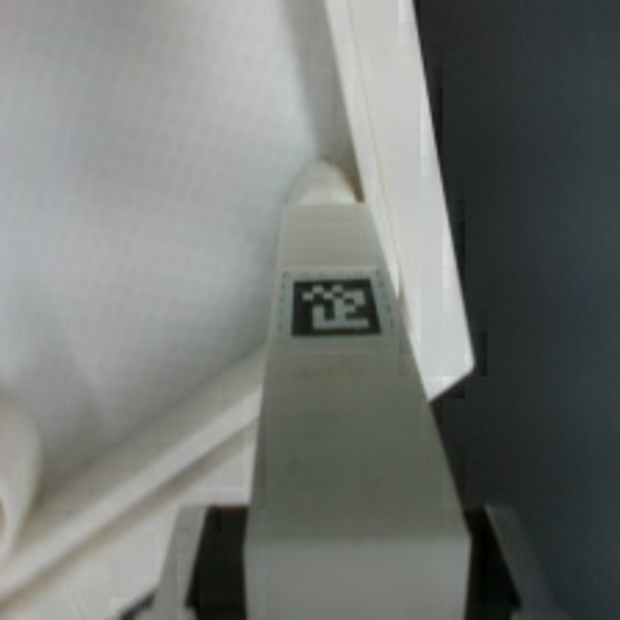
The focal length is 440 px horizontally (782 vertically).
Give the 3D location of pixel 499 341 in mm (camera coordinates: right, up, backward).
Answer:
(90, -10, -213)

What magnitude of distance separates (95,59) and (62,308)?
6.6 cm

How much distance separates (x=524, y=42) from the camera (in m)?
0.18

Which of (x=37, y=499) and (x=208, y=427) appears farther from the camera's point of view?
(x=37, y=499)

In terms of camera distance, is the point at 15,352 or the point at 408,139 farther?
the point at 15,352

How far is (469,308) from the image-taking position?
209 mm

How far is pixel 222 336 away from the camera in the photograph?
203 mm

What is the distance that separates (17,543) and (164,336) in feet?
0.28

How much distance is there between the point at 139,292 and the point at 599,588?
10.39 inches

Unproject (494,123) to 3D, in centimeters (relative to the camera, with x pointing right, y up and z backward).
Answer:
(7.8, 4.4, -19.0)

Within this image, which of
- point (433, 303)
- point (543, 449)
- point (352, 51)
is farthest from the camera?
point (543, 449)

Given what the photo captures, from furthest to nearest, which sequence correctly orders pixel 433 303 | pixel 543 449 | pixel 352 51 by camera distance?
pixel 543 449, pixel 433 303, pixel 352 51

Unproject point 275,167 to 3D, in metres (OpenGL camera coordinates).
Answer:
(-0.017, 0.033, -0.188)

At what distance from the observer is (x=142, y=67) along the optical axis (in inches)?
7.00

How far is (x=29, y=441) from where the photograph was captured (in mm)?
203

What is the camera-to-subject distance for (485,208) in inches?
7.81

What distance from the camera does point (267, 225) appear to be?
7.61 inches

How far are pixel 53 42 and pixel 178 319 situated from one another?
7.9 centimetres

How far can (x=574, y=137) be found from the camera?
193 millimetres

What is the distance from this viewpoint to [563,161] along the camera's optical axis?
0.641ft

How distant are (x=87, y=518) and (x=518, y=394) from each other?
0.21 metres

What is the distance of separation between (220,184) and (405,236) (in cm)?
8.0

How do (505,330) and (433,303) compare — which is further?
(505,330)
